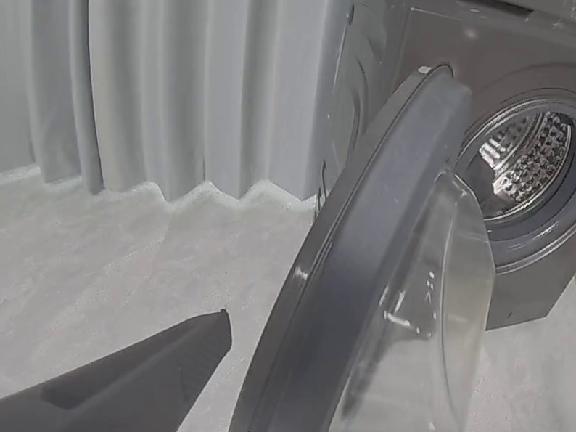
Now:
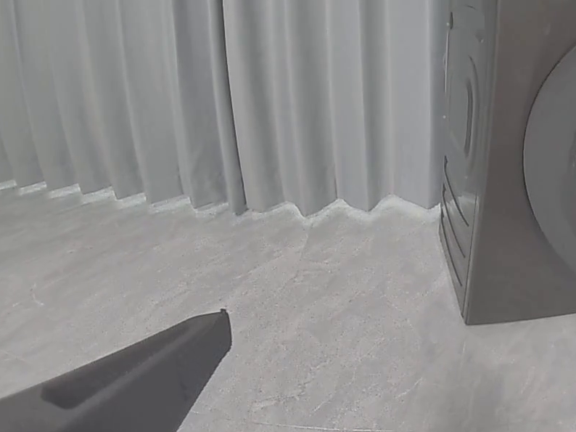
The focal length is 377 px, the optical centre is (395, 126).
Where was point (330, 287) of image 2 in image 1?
[188, 293]
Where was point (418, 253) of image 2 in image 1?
[286, 256]
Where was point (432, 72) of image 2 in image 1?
[322, 62]
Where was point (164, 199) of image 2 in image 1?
[12, 168]
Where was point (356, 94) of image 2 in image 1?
[234, 74]
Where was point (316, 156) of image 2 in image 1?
[183, 137]
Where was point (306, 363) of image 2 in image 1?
hidden
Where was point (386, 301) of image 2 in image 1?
[247, 314]
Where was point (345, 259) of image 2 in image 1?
[207, 259]
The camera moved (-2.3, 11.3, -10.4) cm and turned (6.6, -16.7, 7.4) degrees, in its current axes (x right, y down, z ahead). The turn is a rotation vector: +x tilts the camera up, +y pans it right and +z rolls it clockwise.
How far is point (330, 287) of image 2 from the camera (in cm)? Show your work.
Match in image 1: (188, 293)
Lens distortion: too large to triangulate
Depth by eye: about 92.7 cm
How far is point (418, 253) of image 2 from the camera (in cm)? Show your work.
Match in image 1: (286, 256)
Lens distortion: too large to triangulate
Depth by eye: about 106.4 cm
